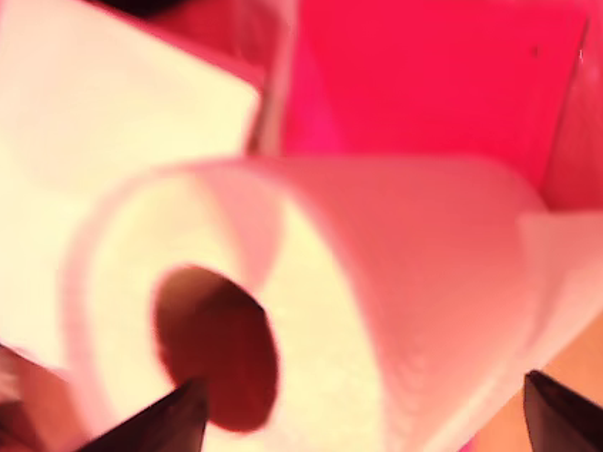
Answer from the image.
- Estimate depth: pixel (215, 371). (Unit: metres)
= 0.181
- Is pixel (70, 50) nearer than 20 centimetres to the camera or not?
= No.
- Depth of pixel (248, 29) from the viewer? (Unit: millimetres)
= 402
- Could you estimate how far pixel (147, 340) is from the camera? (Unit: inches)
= 6.9
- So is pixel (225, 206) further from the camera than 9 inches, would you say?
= No.
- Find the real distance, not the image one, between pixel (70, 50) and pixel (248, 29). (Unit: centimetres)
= 10.4
